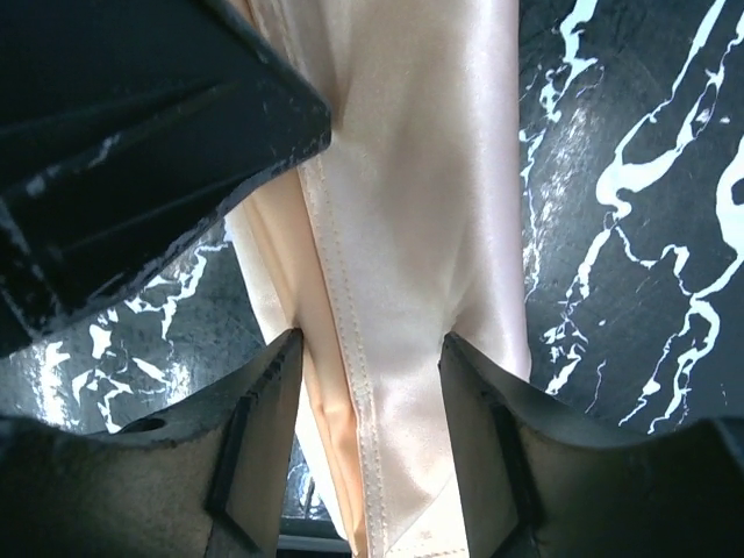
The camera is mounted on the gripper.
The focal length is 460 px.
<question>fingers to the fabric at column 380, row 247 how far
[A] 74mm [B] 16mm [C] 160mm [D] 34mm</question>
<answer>[D] 34mm</answer>
